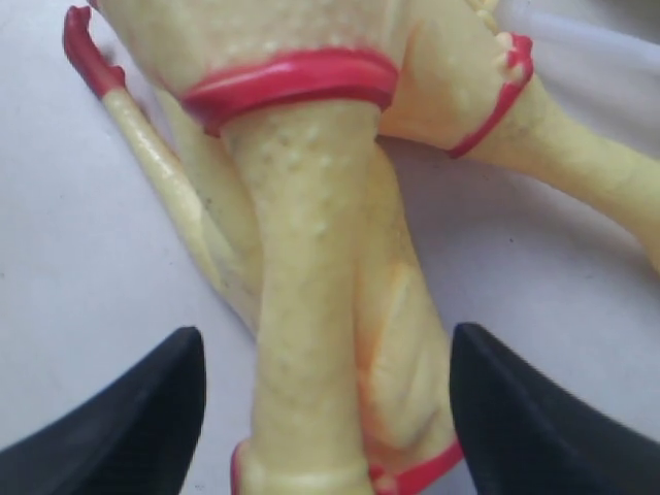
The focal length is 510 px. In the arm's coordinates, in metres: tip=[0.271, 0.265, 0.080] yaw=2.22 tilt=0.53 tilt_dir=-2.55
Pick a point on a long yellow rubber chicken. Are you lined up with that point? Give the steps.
Long yellow rubber chicken: pixel (278, 188)
Going straight down, the gripper lands at: (326, 360)
Gap right in the image ≈ -0.012 m
Gap up in the image ≈ 0.038 m
Image right, in the arm's axes = (cos(yaw), sin(yaw)) = (cos(2.22), sin(2.22)) = (-0.605, 0.797)
Image up, in the arm's axes = (-sin(yaw), cos(yaw)) = (-0.797, -0.605)
Move = gap right * image right + gap up * image up = -0.012 * (-0.605, 0.797) + 0.038 * (-0.797, -0.605) = (-0.023, -0.033) m
New position = tip + move = (0.271, 0.265) + (-0.023, -0.033) = (0.248, 0.232) m
Length of the move = sqrt((-0.023)^2 + (-0.033)^2) = 0.040 m
Lined up (within 0.02 m)? 0.040 >= 0.02, so no
